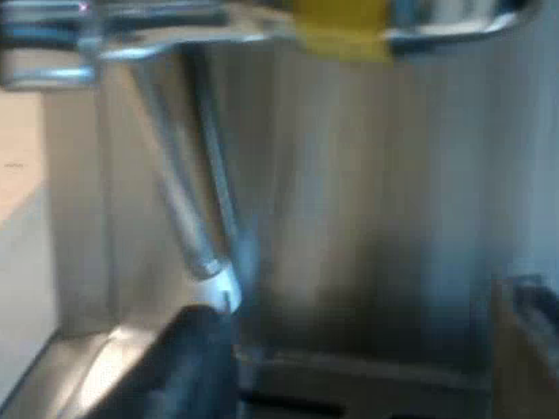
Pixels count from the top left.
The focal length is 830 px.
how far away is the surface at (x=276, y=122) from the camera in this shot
Roughly 22.2 centimeters from the viewpoint.
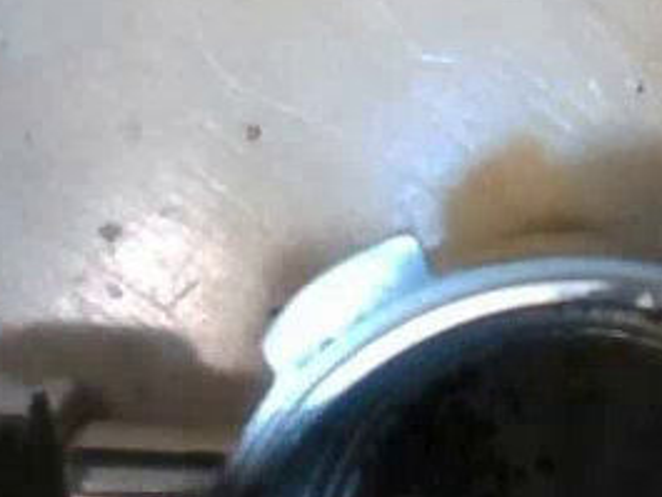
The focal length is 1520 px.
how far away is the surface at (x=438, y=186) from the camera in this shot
Roughly 14.8 centimeters from the viewpoint.
